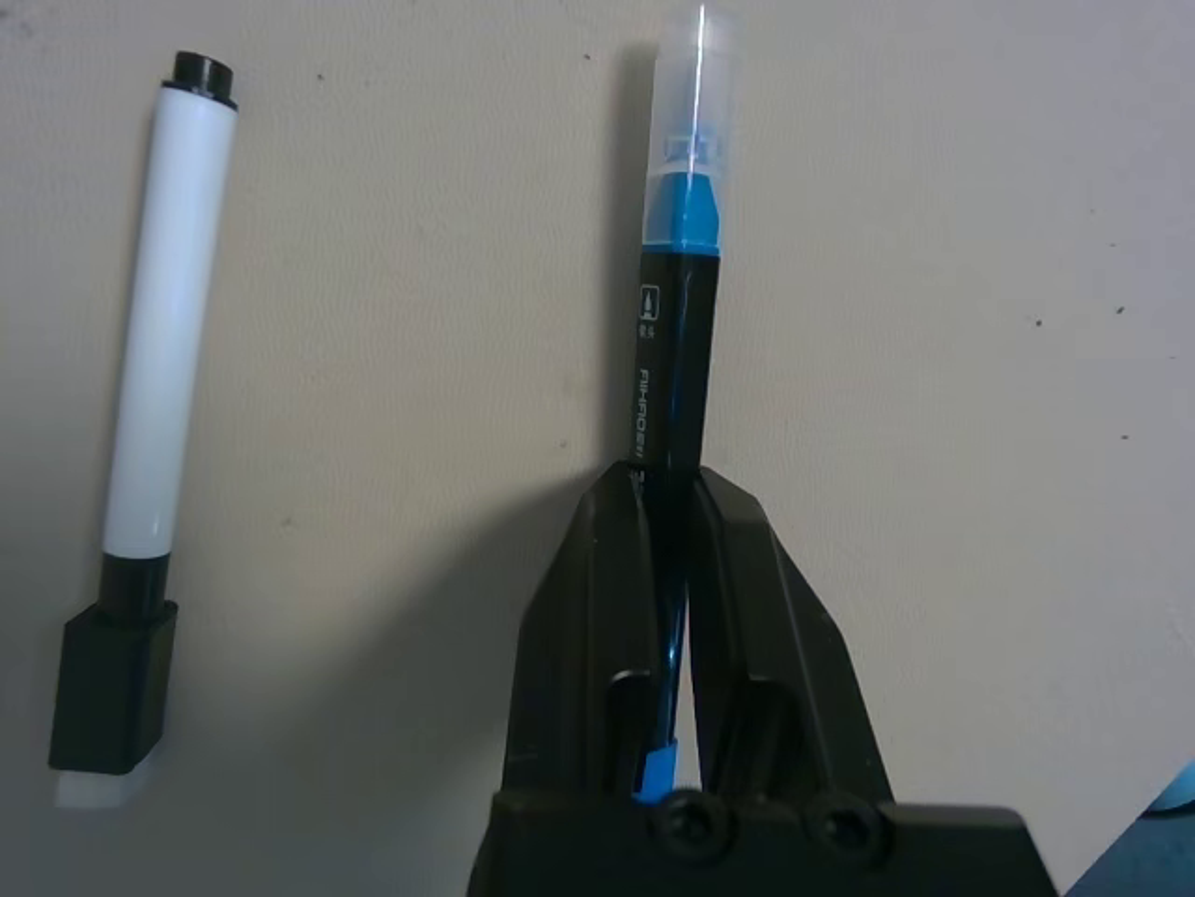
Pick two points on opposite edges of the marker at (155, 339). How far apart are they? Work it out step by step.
Real size ≈ 13.8 cm
Edge pixels: (96, 807), (192, 54)
Size in pixels = √((192 - 96)² + (807 - 54)²) = 759 px
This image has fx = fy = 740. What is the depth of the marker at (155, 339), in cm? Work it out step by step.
Depth = focal length × real size / size in pixels = 740 × 13.8 / 759 = 13.5 cm
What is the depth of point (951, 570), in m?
0.16
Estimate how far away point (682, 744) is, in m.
0.14
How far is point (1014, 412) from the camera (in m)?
0.15
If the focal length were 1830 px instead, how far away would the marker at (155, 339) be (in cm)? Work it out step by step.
Depth = focal length × real size / size in pixels = 1830 × 13.8 / 759 = 33.3 cm
